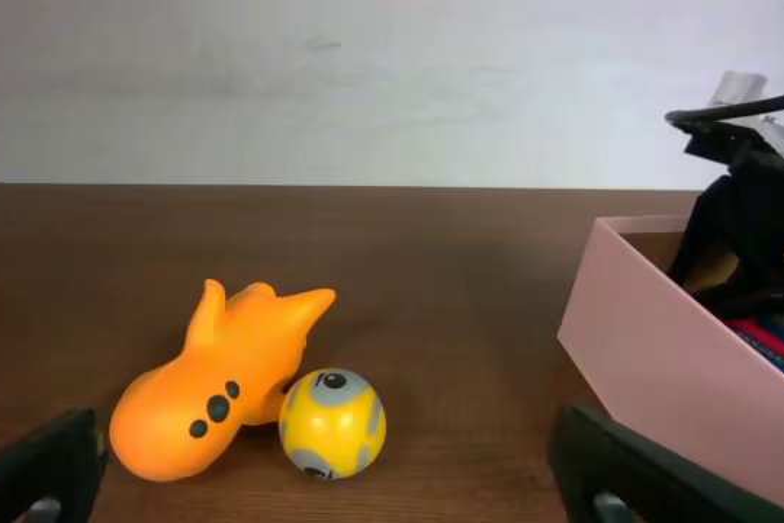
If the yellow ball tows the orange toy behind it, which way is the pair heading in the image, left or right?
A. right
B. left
A
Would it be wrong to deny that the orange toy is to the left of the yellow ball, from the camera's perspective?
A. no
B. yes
B
